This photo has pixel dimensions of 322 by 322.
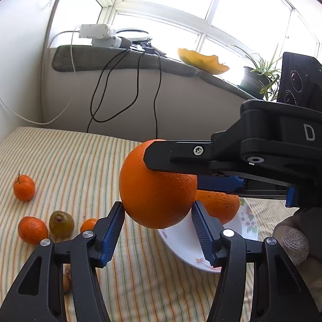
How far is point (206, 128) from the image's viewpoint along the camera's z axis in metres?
0.510

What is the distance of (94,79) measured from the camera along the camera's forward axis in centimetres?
34.8

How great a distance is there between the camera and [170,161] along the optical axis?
0.289 ft

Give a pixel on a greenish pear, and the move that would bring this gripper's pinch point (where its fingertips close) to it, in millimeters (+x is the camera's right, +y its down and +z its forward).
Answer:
[61,223], offset (-108, 32, 4)

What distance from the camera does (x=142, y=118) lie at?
17.63 inches

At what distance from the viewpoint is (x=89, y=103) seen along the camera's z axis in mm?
376

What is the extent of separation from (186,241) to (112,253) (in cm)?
13.0

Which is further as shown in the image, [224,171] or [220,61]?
[220,61]

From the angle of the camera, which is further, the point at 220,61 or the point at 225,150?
the point at 220,61

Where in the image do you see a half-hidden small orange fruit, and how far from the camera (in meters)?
(88, 225), 0.149 meters

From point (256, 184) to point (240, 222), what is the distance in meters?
0.136

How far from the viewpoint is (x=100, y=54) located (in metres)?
0.314

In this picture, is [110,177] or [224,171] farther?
[110,177]

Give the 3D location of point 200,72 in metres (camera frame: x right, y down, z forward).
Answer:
(0.116, -0.260, 0.382)

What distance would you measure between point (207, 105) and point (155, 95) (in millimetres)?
174

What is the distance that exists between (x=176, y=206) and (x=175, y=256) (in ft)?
0.363

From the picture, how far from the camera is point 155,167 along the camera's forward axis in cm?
9.3

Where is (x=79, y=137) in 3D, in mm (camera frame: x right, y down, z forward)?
(-173, -51, 290)

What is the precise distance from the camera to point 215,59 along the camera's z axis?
1.156ft
